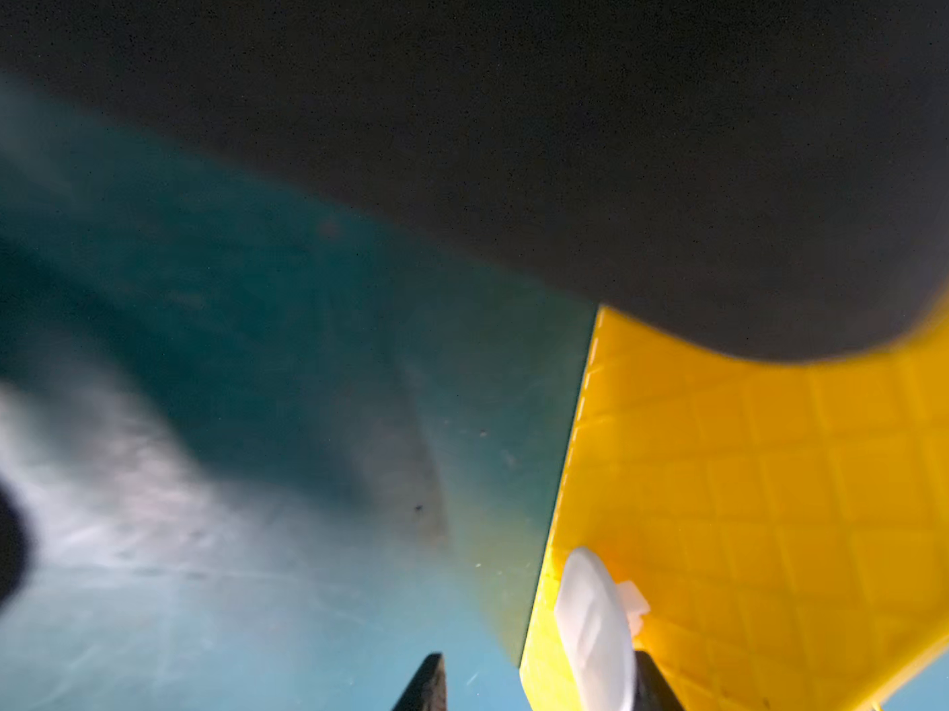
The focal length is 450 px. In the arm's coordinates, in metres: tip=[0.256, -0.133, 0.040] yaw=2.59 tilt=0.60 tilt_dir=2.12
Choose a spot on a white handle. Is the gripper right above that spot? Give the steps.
White handle: pixel (593, 650)
Where the gripper would land: (477, 539)
Offset right in the picture ≈ 0.010 m
Offset up in the picture ≈ -0.001 m
Picture right, in the arm's axes = (cos(yaw), sin(yaw)) = (cos(2.59), sin(2.59)) = (-0.852, 0.524)
Picture up, in the arm's axes = (-sin(yaw), cos(yaw)) = (-0.524, -0.852)
Move = offset right · picture right + offset up · picture up = 0.010 · (-0.852, 0.524) + (-0.001) · (-0.524, -0.852) = (-0.008, 0.006) m
Goal = tip + move = (0.256, -0.133) + (-0.008, 0.006) = (0.248, -0.127) m
Distance to move = √((-0.008)² + 0.006²) = 0.010 m
Lined up (within 0.02 m)? 0.010 < 0.02, so yes
